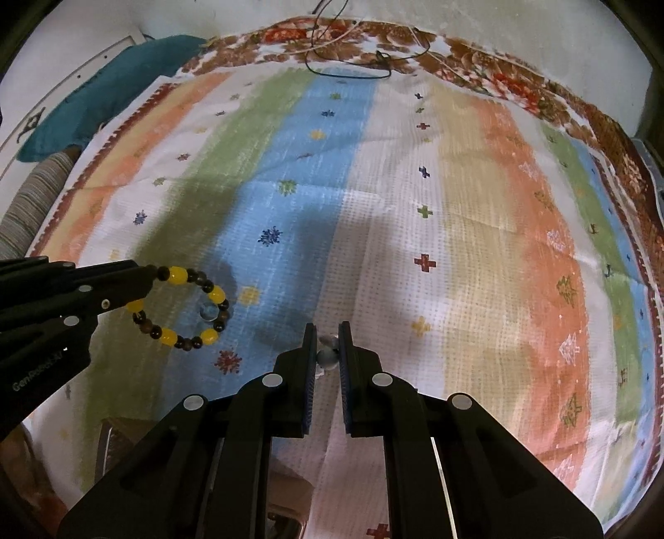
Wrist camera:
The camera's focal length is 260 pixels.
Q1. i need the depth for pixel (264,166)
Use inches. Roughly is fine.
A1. 11 in

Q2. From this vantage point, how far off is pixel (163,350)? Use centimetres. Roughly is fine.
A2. 18 cm

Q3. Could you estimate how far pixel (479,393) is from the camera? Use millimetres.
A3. 158 mm

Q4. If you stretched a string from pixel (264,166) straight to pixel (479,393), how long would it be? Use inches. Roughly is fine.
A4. 12 in

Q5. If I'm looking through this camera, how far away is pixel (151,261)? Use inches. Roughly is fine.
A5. 9 in

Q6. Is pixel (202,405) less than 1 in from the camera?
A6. No

